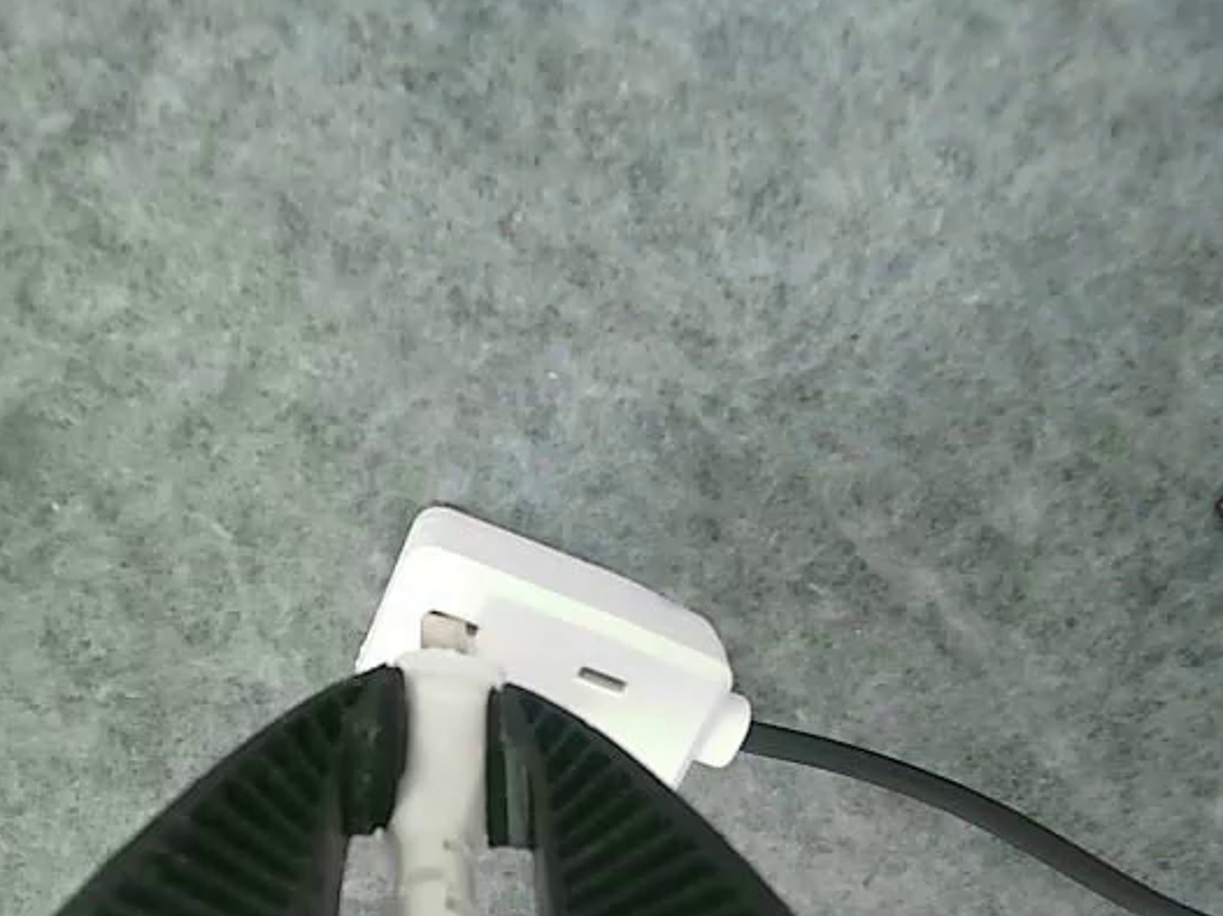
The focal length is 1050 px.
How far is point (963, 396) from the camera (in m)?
0.144
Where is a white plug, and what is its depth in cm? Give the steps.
Position in the image: (573, 631)
Opposite edges: (390, 584), (749, 717)
Size in pixels = √((749 − 390)² + (717 − 584)²) = 383 px
Real size ≈ 5.4 cm
Distance = focal length × real size ÷ size in pixels = 1050 × 5.4 ÷ 383 = 14.8 cm
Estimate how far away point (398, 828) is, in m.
0.119
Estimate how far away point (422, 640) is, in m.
0.144
